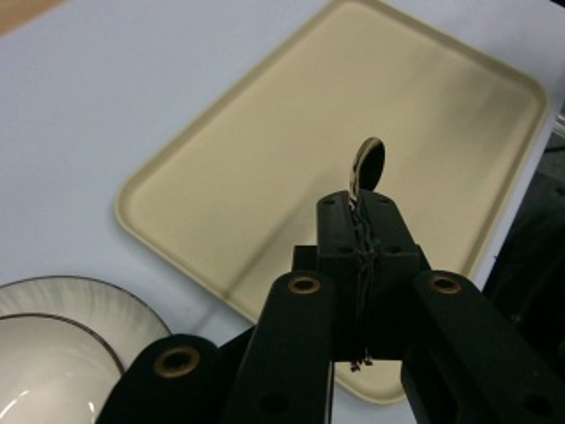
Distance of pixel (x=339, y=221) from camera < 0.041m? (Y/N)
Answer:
N
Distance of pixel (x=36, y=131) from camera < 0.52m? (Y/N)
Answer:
Y
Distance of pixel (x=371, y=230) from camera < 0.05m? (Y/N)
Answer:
N
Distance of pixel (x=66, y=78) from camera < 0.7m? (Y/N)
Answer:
Y
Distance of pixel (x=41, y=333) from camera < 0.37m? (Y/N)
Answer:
Y
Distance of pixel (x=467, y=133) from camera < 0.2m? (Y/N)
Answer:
N
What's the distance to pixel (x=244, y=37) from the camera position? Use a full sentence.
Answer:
Looking through the camera, pixel (x=244, y=37) is about 0.418m away.
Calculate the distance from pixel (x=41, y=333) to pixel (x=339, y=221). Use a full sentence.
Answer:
The segment joining pixel (x=41, y=333) and pixel (x=339, y=221) has a length of 0.187m.
